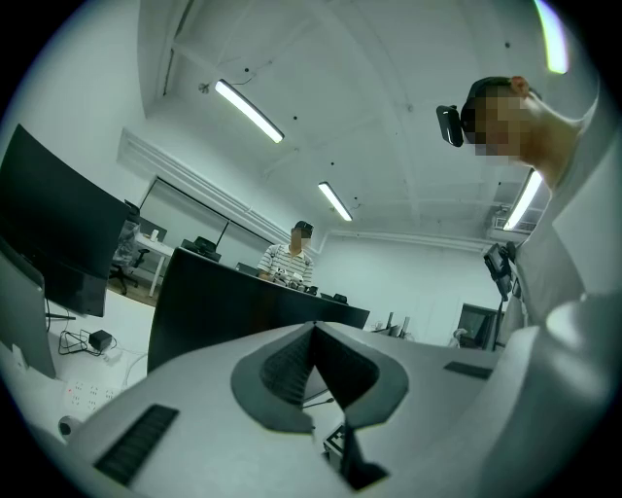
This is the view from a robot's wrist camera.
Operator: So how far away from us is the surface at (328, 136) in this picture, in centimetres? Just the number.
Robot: 211.2
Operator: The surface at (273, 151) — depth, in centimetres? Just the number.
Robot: 272.3
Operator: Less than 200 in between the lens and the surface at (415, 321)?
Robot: yes
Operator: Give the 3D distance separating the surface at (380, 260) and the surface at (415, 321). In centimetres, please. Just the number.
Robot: 161.9
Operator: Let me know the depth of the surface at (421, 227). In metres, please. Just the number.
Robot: 3.025
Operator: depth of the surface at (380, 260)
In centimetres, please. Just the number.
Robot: 345.8
